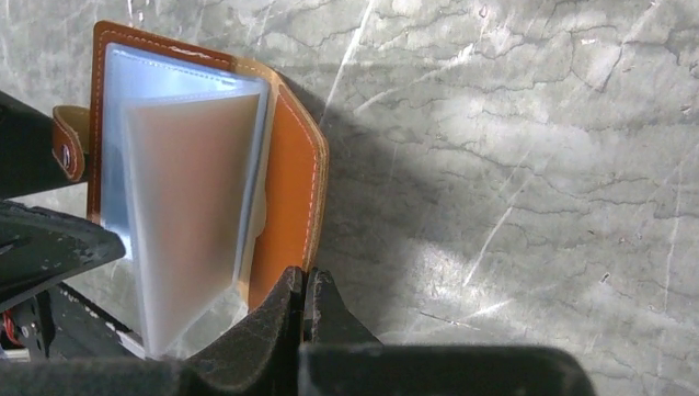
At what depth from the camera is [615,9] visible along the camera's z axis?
125mm

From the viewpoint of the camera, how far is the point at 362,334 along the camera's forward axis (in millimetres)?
90

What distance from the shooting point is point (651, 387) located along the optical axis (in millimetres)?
137

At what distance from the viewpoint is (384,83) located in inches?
6.51

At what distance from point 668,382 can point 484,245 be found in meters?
0.063

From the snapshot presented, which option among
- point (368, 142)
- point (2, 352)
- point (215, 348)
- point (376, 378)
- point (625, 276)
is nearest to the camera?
point (376, 378)

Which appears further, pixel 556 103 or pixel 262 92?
pixel 262 92

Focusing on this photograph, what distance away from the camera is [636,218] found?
5.17 inches

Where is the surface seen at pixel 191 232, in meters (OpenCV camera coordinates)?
(-0.063, 0.014, 0.187)

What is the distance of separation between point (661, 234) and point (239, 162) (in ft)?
0.468

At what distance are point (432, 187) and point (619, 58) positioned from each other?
2.52 inches

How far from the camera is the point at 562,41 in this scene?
133 mm

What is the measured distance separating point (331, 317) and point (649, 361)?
9.9 cm

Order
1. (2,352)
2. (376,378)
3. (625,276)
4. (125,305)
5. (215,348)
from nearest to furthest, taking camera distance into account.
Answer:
(376,378), (215,348), (625,276), (125,305), (2,352)

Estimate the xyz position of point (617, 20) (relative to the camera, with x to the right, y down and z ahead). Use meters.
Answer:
(0.068, -0.045, 0.125)

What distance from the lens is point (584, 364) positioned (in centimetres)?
14.6

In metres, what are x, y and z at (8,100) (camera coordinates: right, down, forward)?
(-0.163, -0.047, 0.220)

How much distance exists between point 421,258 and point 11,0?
1.035 ft

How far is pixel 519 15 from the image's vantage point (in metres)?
0.138

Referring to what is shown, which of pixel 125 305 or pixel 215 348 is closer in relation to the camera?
pixel 215 348

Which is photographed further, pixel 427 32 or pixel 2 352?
pixel 2 352

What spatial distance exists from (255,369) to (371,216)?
11.4 cm

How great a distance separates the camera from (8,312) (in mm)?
398
